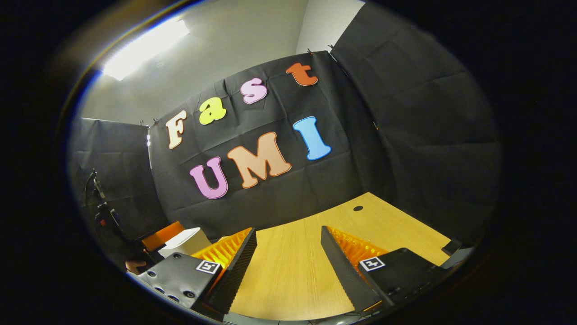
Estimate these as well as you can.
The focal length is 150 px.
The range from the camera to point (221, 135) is 95.4 cm.
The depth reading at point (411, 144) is 67.7 cm.
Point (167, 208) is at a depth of 99.5 cm.
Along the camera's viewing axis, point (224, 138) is 95.1 cm out.
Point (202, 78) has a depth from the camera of 96.9 cm.
